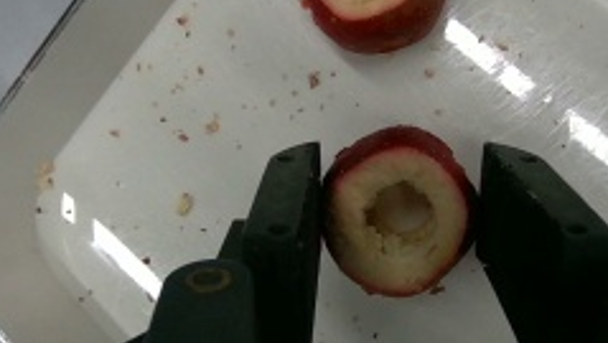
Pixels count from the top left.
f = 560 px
depth order the spot at pixel 530,308 vs the spot at pixel 331,146 - farther	the spot at pixel 331,146
the tray at 6,189 depth from viewpoint	14.0 cm
sensor-to-spot at pixel 571,77 distance	10.6 cm
measured distance the spot at pixel 204,36 to the tray at 6,189	6.1 cm
the spot at pixel 436,260 depth	8.2 cm
3D distance between the spot at pixel 436,260 and the spot at pixel 92,153	9.6 cm
the spot at pixel 92,153 camera distance	14.2 cm
